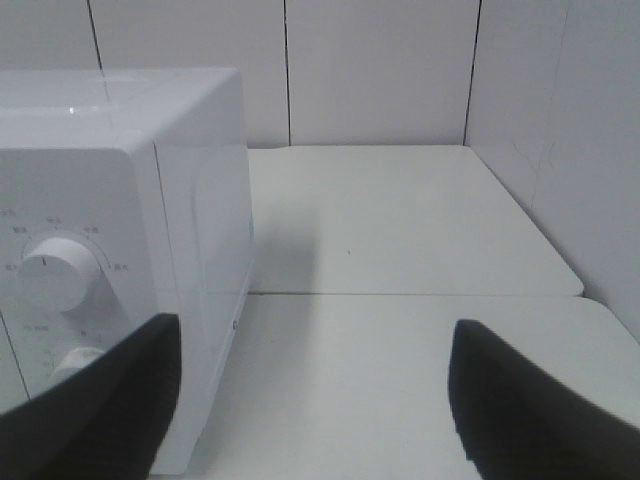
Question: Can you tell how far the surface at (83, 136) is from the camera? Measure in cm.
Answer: 26.3 cm.

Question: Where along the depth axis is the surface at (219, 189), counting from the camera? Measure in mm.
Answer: 421 mm.

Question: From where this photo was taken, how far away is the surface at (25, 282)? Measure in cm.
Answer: 26.0 cm.

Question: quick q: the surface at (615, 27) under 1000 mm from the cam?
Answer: Yes.

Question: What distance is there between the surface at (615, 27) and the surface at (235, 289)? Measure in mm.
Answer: 461 mm.

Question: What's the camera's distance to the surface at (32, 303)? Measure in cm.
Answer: 26.6 cm.

